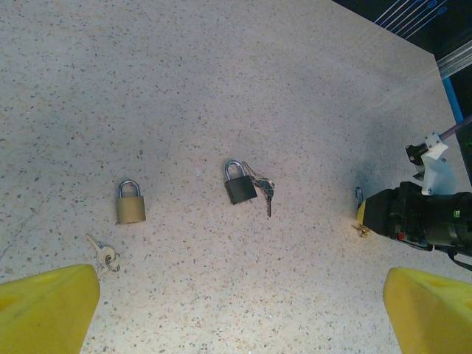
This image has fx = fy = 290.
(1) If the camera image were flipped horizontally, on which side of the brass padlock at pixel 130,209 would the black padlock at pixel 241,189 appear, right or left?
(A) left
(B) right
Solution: A
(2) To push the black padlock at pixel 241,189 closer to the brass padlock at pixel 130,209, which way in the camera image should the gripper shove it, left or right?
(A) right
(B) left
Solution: B
